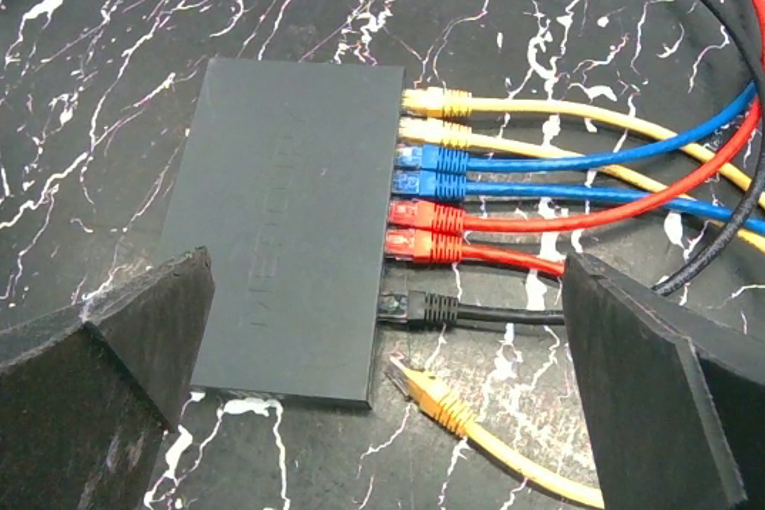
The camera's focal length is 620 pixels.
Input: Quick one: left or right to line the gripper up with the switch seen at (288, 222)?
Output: left
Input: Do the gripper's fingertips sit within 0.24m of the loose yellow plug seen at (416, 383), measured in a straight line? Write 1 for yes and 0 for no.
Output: 1
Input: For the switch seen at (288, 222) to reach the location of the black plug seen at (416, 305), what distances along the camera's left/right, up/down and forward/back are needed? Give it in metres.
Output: right: 0.056m, down: 0.035m, back: 0.008m
